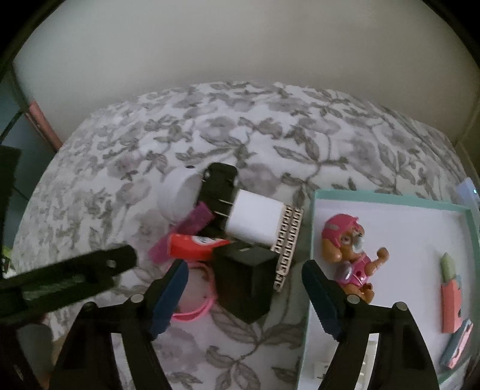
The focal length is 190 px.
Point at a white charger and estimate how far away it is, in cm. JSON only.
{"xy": [255, 220], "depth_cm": 14.9}
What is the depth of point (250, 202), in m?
0.15
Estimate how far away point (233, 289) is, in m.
0.11
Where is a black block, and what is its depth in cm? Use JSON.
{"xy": [247, 280], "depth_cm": 10.4}
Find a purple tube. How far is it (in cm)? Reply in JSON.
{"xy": [192, 225], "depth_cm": 15.9}
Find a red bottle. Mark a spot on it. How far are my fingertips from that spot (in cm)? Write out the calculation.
Where the fingertips would meet: pixel (244, 262), depth ≈ 12.9 cm
Red bottle: pixel (192, 245), depth ≈ 14.0 cm
Ahead = object depth - fingertip depth = 14.0 - 12.9 = 1.1 cm
Right of the fingertips ≈ -4.1 cm
Down from the fingertips ≈ -1.0 cm
Distance = √(ahead² + right² + down²) = √(1.1² + (-4.1)² + (-1.0)²) = 4.4 cm
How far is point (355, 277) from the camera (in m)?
0.12
